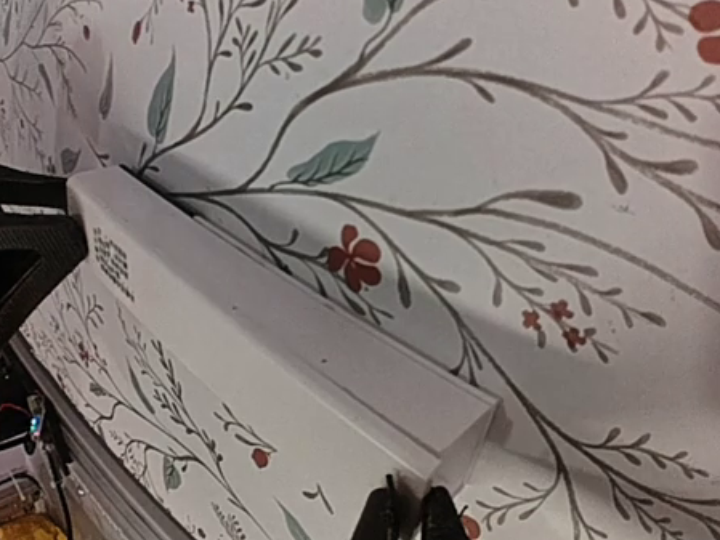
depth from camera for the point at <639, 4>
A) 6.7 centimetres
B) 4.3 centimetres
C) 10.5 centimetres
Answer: A) 6.7 centimetres
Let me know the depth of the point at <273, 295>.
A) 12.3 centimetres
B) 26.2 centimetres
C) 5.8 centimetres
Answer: A) 12.3 centimetres
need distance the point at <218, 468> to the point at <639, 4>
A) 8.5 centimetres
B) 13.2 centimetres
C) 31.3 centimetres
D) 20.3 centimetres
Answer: D) 20.3 centimetres
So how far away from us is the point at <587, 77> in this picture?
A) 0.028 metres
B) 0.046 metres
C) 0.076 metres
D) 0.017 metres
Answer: C) 0.076 metres
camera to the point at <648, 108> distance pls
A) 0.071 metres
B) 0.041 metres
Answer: A) 0.071 metres
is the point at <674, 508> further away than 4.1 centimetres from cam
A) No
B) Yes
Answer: B) Yes
